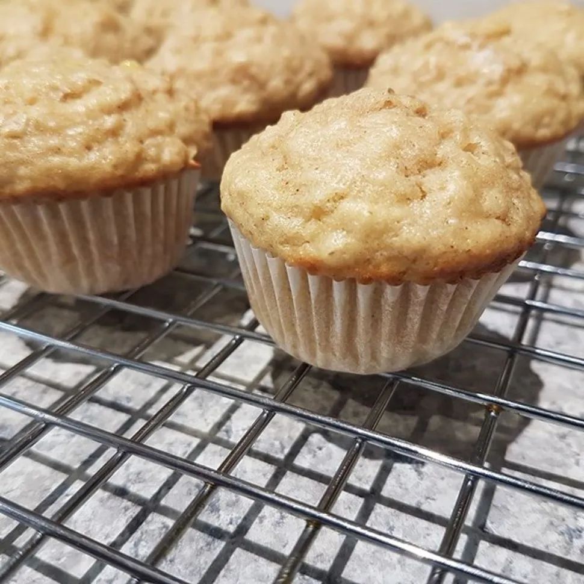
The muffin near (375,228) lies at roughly 19.9cm from the camera.
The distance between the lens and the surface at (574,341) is 25.7cm.
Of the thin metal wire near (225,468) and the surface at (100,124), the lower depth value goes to the thin metal wire near (225,468).
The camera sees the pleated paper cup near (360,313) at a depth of 21.3cm.
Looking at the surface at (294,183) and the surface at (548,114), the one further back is the surface at (548,114).
